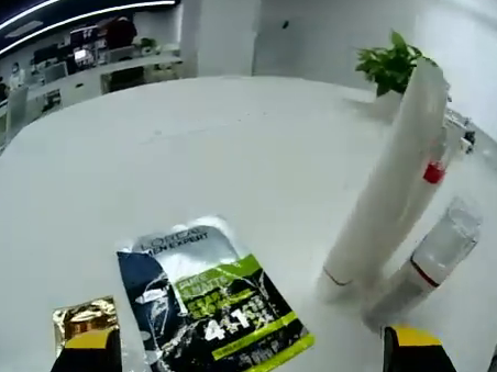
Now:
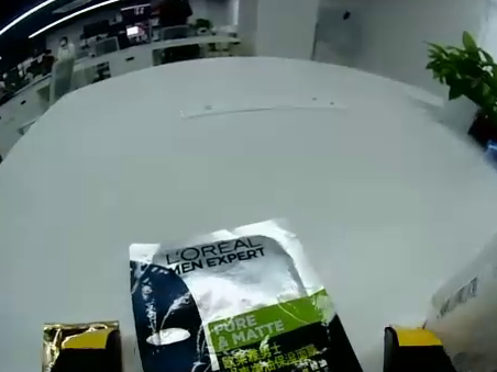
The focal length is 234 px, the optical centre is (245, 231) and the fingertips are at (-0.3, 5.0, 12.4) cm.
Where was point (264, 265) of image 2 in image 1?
[208, 243]
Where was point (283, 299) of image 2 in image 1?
[224, 262]
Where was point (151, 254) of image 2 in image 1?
[130, 246]
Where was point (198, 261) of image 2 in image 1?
[163, 246]
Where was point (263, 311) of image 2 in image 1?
[211, 271]
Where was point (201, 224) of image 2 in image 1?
[163, 222]
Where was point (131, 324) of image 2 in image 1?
[123, 291]
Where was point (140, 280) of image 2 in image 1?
[125, 263]
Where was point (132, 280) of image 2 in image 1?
[120, 264]
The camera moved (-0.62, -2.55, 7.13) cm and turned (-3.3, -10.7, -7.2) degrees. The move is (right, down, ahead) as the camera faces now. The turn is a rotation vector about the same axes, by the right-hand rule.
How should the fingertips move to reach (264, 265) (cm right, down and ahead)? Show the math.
In image 1: (208, 243)
Lens distortion: small
With the camera's turn undone = (208, 243) rotated by (3.3, 10.7, 7.2) degrees = (252, 228)
Shift in y = 228 - 265 = -37 px
Pixels from centre = 228 - 231 = -3 px
Depth = (focal length * move down - pixels from centre * move ahead) / shift = (234 * (-2.55) - (-3) * 7.13) / (-37) = (-596.7 - (-21.39)) / (-37) = -575.31 / (-37) = 15.5 cm
Right of the camera = (x - centre x) * depth / focal length = (264 - 245) * 15.5 / 234 = 1.3 cm
Down from the camera = (y - centre y) * depth / focal length = (265 - 231) * 15.5 / 234 = 2.3 cm
Offset = (right, down, depth) - fingertips = (1.3, 2.3, 15.5) - (-0.3, 5.0, 12.4) = (1.6, -2.7, 3.1) cm
Would the fingertips close on that exact spot? no
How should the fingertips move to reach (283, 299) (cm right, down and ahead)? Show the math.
In image 1: (224, 262)
Lens distortion: small
With the camera's turn undone = (224, 262) rotated by (3.3, 10.7, 7.2) degrees = (265, 248)
Shift in y = 248 - 299 = -51 px
Pixels from centre = 248 - 231 = 17 px
Depth = (focal length * move down - pixels from centre * move ahead) / shift = (234 * (-2.55) - 17 * 7.13) / (-51) = (-596.7 - 121.21) / (-51) = -717.91 / (-51) = 14.1 cm
Right of the camera = (x - centre x) * depth / focal length = (283 - 245) * 14.1 / 234 = 2.3 cm
Down from the camera = (y - centre y) * depth / focal length = (299 - 231) * 14.1 / 234 = 4.1 cm
Offset = (right, down, depth) - fingertips = (2.3, 4.1, 14.1) - (-0.3, 5.0, 12.4) = (2.6, -0.9, 1.7) cm
Would the fingertips close on that exact spot? no
